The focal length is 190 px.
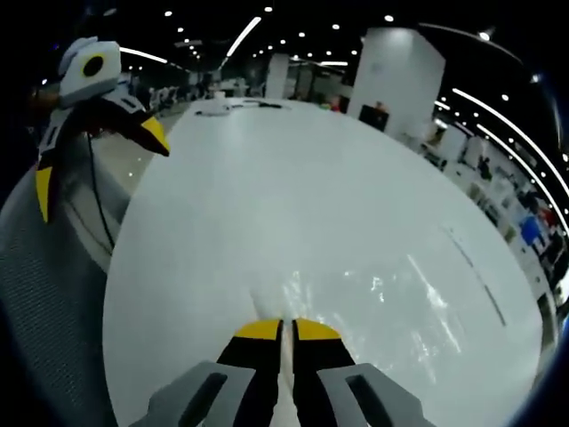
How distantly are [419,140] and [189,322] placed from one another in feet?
9.240

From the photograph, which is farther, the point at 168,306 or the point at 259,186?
the point at 259,186

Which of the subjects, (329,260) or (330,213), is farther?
(330,213)

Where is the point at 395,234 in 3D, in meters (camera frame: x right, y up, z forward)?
(0.177, -0.010, 0.267)

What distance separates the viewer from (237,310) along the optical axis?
15.5 centimetres

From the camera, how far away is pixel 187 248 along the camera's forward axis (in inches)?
7.51

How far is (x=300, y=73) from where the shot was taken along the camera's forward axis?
12.393 ft

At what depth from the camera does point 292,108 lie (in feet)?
3.394

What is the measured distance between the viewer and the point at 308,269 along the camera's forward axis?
0.199 metres

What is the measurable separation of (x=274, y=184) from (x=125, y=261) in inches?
9.89

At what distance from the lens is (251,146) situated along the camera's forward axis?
16.62 inches

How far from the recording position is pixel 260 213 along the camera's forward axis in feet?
0.821

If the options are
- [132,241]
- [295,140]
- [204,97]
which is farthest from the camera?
[204,97]

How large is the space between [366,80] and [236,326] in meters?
3.349

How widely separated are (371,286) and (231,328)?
0.154 m

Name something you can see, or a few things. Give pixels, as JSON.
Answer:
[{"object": "clear bag", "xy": [391, 294]}]

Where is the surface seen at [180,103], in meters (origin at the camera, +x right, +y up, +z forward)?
(-2.756, 3.266, 3.549)

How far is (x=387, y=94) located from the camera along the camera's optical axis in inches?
73.57
